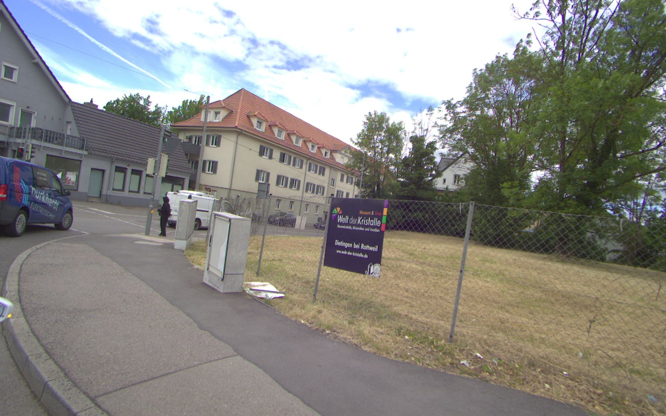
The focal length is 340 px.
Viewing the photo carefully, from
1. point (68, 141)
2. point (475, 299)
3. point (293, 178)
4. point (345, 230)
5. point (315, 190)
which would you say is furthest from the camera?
point (315, 190)

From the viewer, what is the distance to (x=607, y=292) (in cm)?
826

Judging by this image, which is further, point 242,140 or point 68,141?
point 242,140

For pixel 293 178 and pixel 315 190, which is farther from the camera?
pixel 315 190

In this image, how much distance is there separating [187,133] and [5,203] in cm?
3537

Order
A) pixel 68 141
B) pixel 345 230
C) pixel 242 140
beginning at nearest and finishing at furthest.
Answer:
pixel 345 230
pixel 68 141
pixel 242 140

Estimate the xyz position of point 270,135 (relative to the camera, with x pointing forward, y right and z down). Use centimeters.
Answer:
(4203, -790, -968)

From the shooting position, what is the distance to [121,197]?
27.5 meters

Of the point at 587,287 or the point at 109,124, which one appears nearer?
the point at 587,287

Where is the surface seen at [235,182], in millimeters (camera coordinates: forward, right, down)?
(37509, -10915, -3660)

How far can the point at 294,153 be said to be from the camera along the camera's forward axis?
45586 mm

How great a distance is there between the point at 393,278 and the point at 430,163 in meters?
29.0

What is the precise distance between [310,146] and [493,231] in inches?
1204

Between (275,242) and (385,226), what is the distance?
32.9 ft

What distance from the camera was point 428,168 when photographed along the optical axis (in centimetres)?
3596

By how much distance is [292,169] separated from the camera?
151 ft

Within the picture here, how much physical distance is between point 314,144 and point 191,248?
42.1m

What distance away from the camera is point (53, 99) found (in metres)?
25.9

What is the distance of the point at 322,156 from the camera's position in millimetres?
52957

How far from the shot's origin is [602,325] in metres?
5.50

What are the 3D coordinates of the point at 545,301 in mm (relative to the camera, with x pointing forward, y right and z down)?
(6728, 4139, 1591)

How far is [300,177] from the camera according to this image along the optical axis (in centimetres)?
4786

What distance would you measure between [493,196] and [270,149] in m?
26.2
